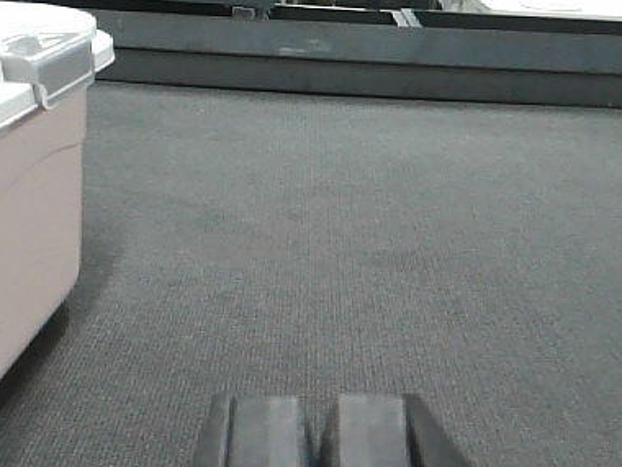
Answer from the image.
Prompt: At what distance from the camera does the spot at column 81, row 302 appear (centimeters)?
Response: Roughly 46.8 cm.

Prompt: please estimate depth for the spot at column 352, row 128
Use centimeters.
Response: Roughly 84.7 cm from the viewpoint.

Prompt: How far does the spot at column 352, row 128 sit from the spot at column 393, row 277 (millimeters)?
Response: It comes to 354 mm.

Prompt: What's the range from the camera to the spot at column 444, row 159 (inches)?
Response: Looks like 29.9 in.

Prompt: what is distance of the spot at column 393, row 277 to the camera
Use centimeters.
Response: About 52.2 cm.

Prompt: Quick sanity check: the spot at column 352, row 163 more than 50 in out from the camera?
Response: No.

